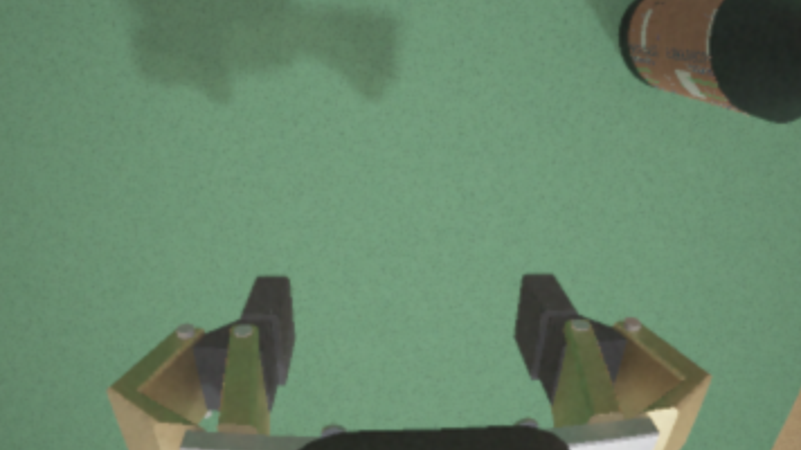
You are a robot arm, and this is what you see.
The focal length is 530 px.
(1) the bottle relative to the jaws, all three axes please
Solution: 13.1 cm right; 8.5 cm up; 2.9 cm forward.
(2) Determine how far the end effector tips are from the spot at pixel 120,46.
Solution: 23.8 cm.
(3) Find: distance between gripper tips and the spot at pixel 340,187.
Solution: 15.5 cm.
